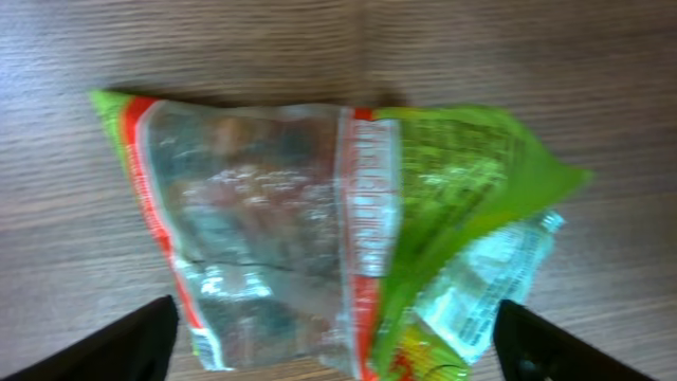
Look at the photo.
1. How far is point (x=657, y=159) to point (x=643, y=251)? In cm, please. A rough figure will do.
6 centimeters
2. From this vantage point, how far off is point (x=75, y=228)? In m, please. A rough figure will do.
0.15 meters
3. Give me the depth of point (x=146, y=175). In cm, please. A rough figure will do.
11 centimeters
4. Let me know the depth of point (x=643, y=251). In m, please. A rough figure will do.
0.21 meters
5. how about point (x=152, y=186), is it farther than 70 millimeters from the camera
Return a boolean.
true
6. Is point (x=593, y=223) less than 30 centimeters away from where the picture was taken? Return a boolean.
true
